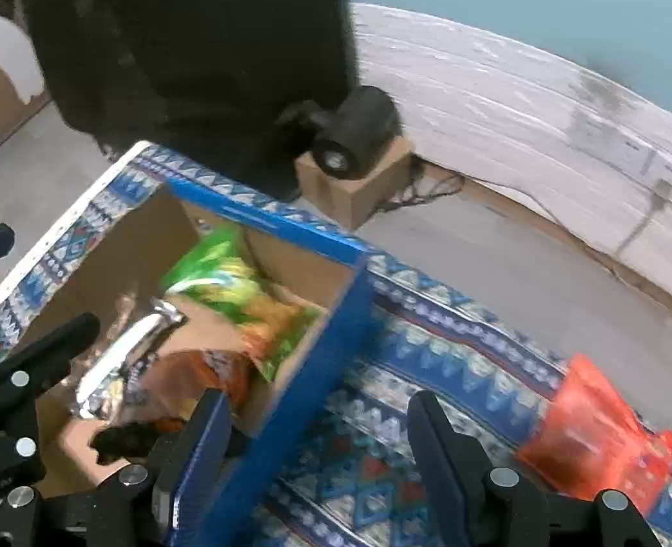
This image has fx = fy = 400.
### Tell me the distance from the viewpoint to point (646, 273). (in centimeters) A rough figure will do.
About 70 cm from the camera.

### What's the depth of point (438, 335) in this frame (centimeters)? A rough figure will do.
34 cm, roughly.

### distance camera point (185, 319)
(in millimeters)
I'd estimate 386 mm.

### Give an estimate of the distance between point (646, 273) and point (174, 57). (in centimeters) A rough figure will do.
Roughly 102 cm in a straight line.

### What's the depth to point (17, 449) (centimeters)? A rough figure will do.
Roughly 9 cm from the viewpoint.

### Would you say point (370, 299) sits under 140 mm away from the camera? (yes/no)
No.

